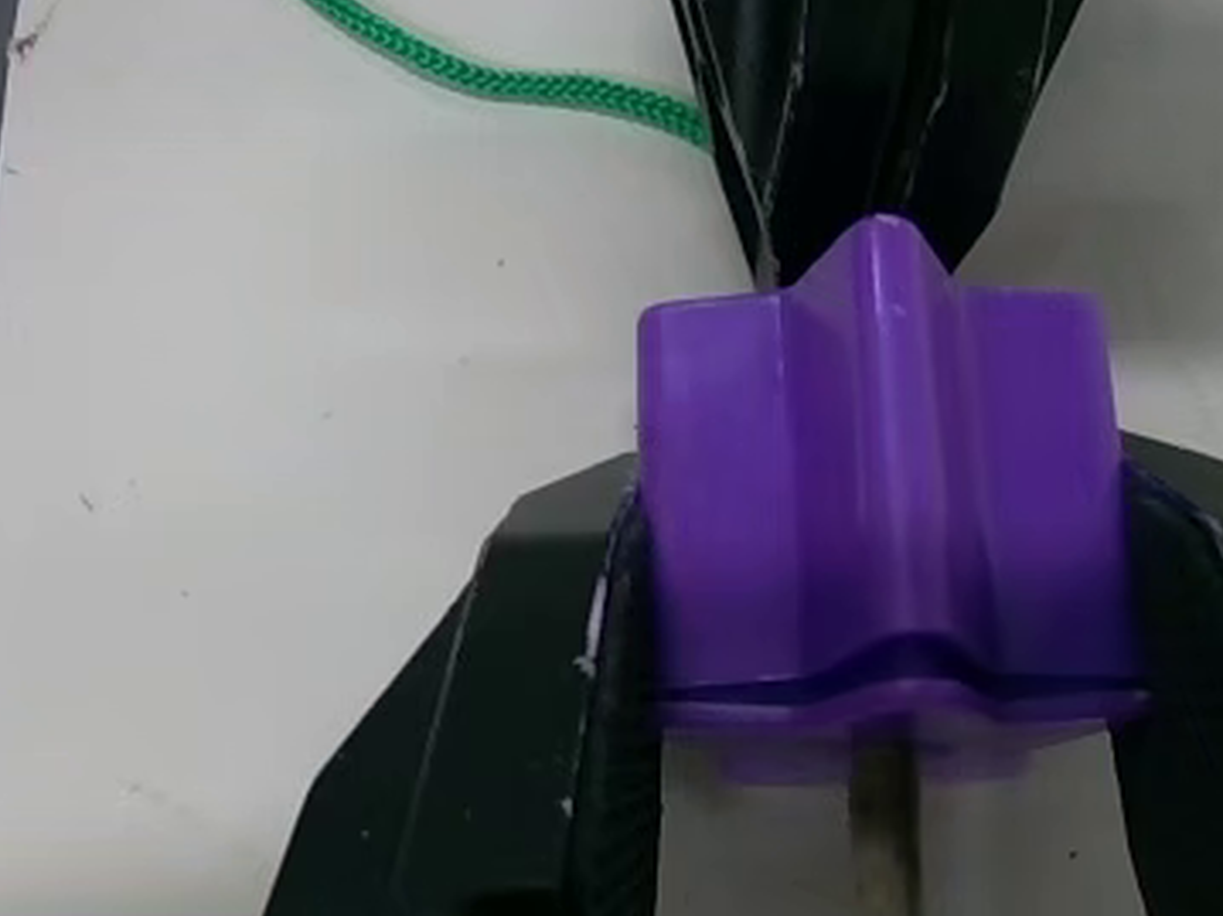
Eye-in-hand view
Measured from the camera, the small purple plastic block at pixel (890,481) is 7.7 centimeters away.
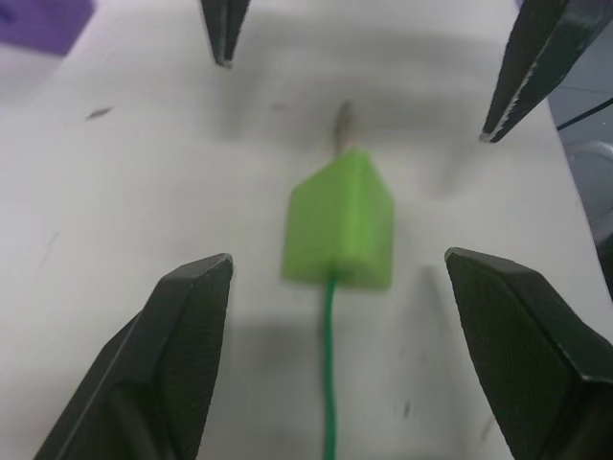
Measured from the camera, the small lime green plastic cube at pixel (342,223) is 9.5 centimeters away.
